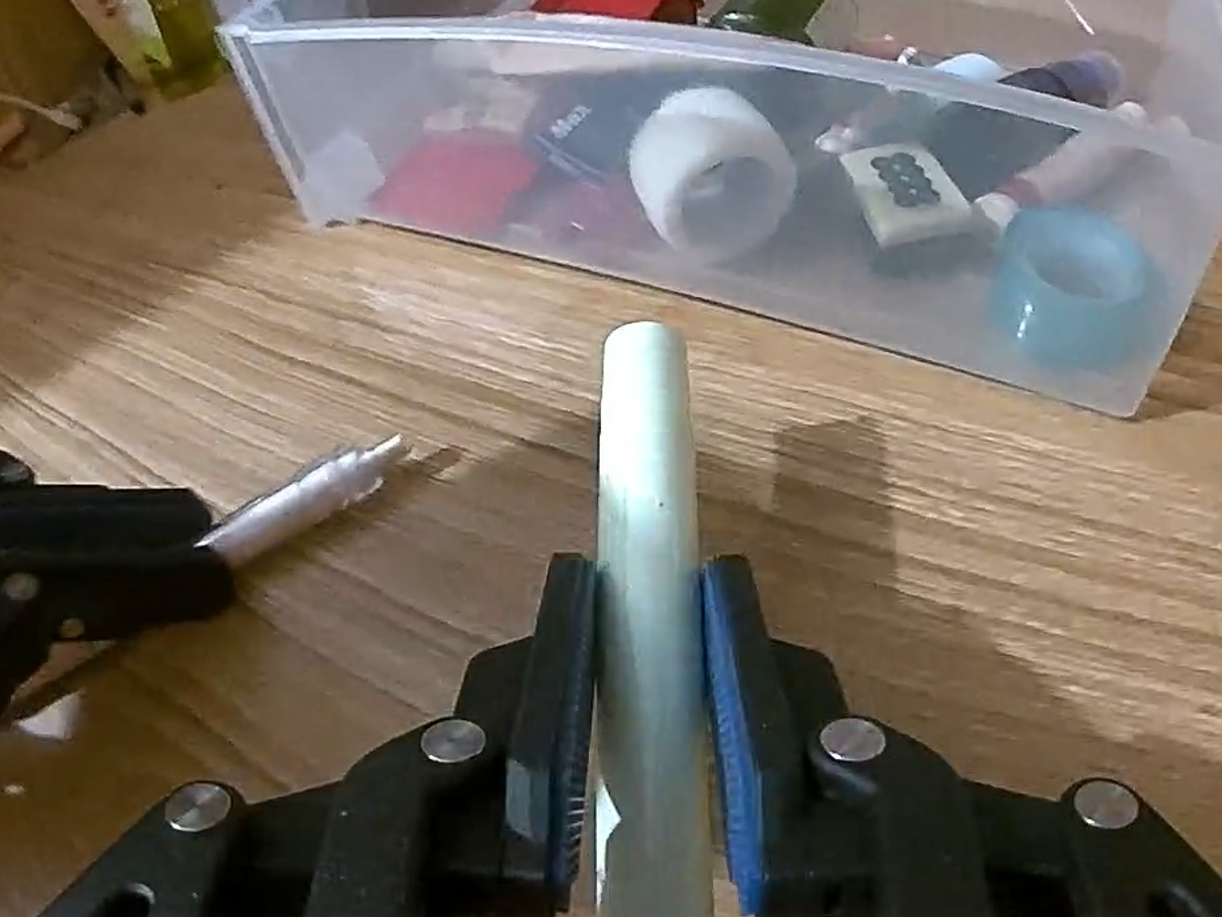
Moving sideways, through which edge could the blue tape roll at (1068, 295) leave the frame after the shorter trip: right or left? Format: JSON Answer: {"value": "right"}
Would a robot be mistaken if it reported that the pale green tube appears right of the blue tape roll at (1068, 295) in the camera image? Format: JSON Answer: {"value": "yes"}
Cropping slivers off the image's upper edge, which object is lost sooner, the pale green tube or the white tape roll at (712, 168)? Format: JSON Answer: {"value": "the white tape roll"}
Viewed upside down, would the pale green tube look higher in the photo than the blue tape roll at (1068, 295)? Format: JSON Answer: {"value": "yes"}
